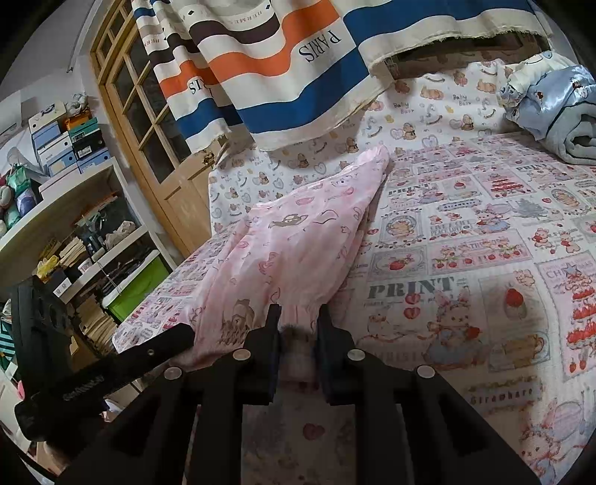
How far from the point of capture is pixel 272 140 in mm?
437

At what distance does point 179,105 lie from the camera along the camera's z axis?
0.451 metres

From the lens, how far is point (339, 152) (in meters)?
0.470

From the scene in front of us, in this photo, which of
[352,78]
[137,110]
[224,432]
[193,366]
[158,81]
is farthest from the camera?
[137,110]

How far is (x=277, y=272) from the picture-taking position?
0.179 m

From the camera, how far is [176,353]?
0.137 m

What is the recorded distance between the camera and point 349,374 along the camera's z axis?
73 millimetres

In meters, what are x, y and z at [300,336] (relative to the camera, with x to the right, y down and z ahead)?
(0.001, 0.046, 0.117)

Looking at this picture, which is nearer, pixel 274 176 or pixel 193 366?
pixel 193 366

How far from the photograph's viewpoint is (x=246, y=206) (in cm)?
67.7

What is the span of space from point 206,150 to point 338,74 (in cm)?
65.6

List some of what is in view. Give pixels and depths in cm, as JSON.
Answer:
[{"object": "quilted patchwork bed", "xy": [465, 261], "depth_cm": 11.4}]

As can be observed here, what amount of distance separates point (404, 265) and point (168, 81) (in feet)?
2.247

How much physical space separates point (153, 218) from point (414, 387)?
1.444m

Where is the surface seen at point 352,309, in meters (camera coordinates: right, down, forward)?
(0.032, 0.035, 0.130)

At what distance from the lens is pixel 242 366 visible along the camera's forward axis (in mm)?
73

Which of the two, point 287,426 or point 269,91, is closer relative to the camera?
point 287,426

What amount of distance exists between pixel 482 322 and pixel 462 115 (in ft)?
1.425
